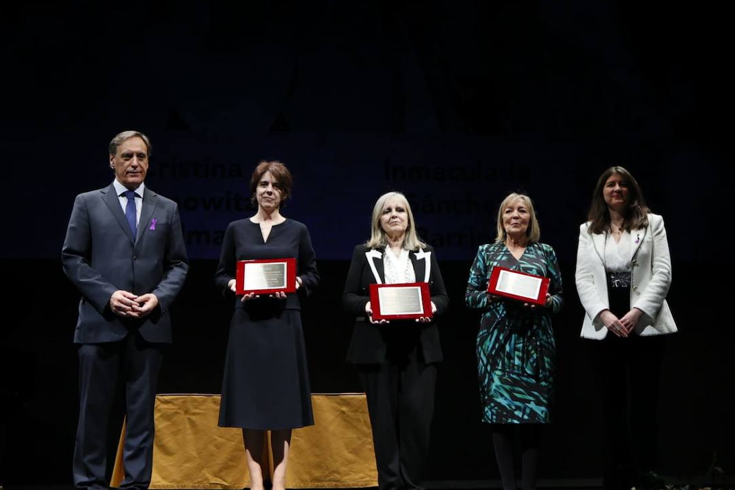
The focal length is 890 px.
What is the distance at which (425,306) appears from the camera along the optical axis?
3.98m

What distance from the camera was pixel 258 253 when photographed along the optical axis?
408cm

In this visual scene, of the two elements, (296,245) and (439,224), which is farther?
(439,224)

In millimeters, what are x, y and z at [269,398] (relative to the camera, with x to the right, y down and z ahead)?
(-435, 679, 3958)

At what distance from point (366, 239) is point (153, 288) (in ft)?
6.72

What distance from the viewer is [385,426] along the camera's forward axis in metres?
3.99

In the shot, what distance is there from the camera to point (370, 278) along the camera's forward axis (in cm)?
416

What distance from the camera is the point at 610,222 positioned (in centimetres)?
408

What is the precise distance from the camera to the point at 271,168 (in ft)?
13.5

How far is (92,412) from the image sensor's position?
3.69 metres

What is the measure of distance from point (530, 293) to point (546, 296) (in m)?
0.10

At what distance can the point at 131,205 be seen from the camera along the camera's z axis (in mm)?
3919

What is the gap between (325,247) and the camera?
5638 millimetres

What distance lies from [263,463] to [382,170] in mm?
1934

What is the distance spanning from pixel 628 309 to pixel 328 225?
2.26 meters

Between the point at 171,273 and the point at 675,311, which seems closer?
the point at 171,273

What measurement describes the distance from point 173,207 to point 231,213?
158 cm

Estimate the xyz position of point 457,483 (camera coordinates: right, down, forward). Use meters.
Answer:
(0.58, 1.55, 5.79)

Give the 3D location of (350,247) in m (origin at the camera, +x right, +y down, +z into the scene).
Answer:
(-0.11, 0.01, 5.65)

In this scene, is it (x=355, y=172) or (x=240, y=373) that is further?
(x=355, y=172)

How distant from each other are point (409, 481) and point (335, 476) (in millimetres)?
1240
